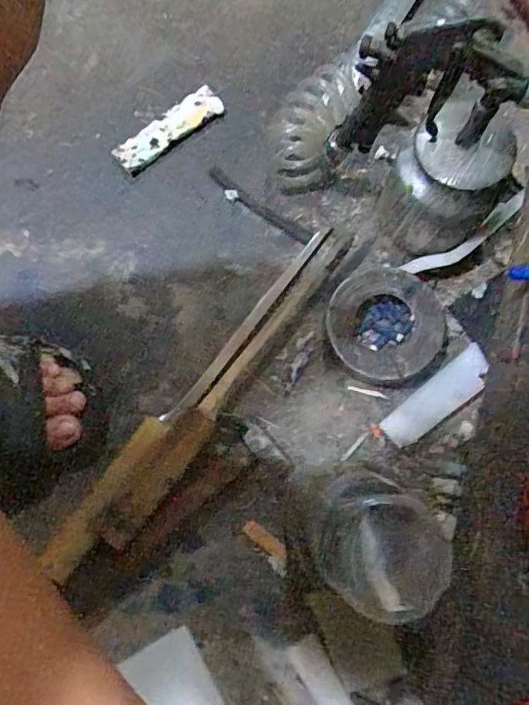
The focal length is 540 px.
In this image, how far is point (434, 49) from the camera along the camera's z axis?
38.2 cm

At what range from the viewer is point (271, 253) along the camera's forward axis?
1.849 feet

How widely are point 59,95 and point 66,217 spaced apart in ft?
0.528

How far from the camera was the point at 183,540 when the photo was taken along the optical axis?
1.602 ft

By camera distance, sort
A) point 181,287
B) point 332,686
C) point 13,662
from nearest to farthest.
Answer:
1. point 13,662
2. point 332,686
3. point 181,287

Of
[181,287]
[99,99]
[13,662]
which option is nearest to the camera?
[13,662]

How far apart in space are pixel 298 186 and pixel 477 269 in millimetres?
207

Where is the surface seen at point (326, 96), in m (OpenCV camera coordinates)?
(0.066, -0.273, 0.577)

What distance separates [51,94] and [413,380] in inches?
20.21

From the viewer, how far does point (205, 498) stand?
0.494 metres

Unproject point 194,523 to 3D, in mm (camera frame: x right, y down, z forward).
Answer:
(-64, 155, 492)

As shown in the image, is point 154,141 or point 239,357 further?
point 154,141

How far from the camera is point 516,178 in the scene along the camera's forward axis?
17.45 inches

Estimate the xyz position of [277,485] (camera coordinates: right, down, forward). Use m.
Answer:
(0.012, 0.123, 0.499)

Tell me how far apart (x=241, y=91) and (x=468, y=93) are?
0.291 meters

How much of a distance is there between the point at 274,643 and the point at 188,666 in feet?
0.254

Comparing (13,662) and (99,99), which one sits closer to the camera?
(13,662)

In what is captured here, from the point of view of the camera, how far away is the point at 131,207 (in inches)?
22.92

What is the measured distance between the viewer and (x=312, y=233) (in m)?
0.571

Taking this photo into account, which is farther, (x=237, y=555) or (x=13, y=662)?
(x=237, y=555)

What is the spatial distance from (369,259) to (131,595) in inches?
15.48

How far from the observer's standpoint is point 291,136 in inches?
21.78

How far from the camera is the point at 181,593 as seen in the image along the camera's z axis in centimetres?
48.2
